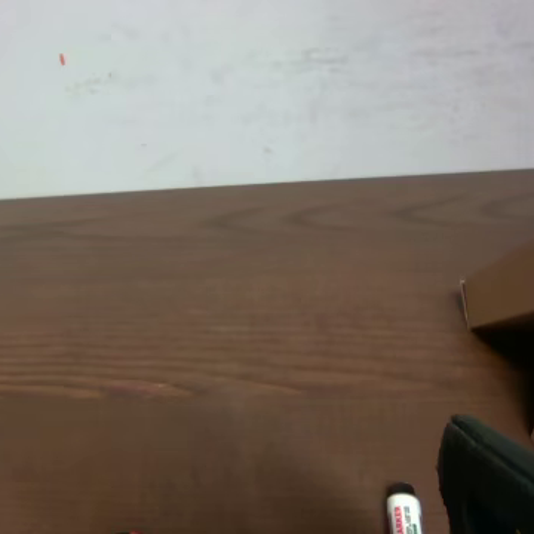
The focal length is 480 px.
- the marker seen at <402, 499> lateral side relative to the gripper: right
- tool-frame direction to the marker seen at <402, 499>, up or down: down
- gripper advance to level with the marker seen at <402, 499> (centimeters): 9.3
